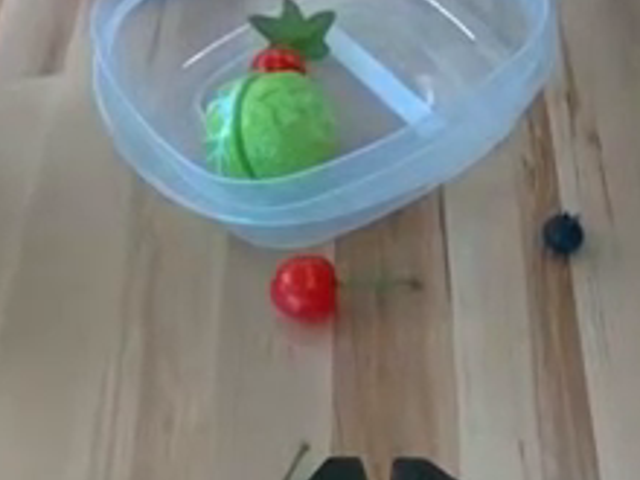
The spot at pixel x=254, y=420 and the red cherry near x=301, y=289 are 5.0 centimeters apart.
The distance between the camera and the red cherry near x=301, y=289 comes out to 34.5 centimeters.
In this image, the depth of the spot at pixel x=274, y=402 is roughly 33.6 centimeters.
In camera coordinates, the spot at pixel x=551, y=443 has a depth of 30.9 centimeters.
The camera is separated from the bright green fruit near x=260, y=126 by 36.3 centimeters.
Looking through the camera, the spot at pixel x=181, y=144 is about 42.3 centimeters away.
